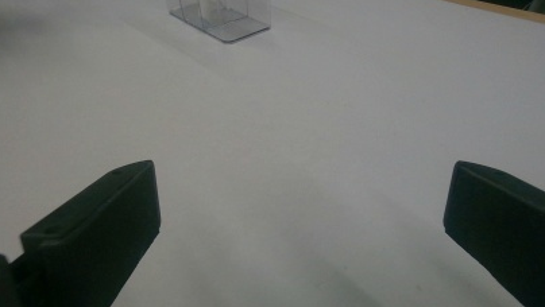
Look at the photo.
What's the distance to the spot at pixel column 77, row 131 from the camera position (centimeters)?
Seen from the camera, the spot at pixel column 77, row 131 lies at a depth of 19 centimeters.
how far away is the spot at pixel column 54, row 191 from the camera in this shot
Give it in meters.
Looking through the camera, the spot at pixel column 54, row 191 is about 0.16 meters away.
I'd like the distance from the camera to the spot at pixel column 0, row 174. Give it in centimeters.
The spot at pixel column 0, row 174 sits 17 centimeters from the camera.
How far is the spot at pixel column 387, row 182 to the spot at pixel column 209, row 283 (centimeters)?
Straight-line distance, the spot at pixel column 387, row 182 to the spot at pixel column 209, row 283: 10 centimeters.
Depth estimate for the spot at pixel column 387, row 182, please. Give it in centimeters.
The distance between the lens and the spot at pixel column 387, row 182 is 16 centimeters.
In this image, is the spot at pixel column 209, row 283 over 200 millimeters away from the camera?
nope
